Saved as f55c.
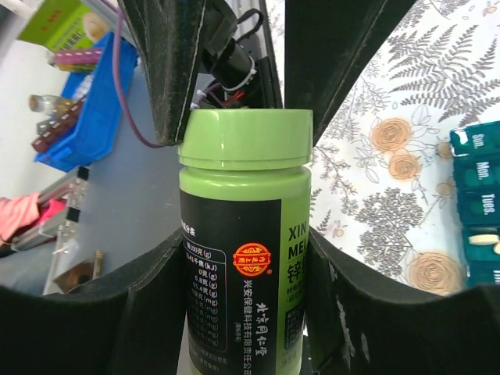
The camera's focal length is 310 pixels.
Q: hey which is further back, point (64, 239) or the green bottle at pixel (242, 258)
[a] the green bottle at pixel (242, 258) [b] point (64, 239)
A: b
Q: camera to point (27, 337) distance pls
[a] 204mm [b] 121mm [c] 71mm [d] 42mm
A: d
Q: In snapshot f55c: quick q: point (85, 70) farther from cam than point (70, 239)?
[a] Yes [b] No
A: a
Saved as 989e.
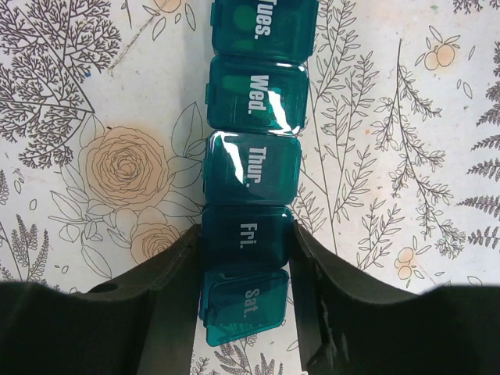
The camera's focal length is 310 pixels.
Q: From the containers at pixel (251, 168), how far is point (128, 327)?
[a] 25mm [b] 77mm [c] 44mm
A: b
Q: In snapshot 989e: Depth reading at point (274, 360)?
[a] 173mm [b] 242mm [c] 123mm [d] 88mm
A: a
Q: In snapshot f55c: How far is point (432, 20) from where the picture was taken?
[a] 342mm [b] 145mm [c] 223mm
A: a
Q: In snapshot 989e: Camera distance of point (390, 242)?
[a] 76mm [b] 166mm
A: b
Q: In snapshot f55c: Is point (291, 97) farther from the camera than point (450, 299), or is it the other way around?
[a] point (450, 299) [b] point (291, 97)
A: b
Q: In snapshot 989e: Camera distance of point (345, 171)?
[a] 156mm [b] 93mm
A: a
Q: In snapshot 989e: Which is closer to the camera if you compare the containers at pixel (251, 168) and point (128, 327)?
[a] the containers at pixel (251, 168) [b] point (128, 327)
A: b
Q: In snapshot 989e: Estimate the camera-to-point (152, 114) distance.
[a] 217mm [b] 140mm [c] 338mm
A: b
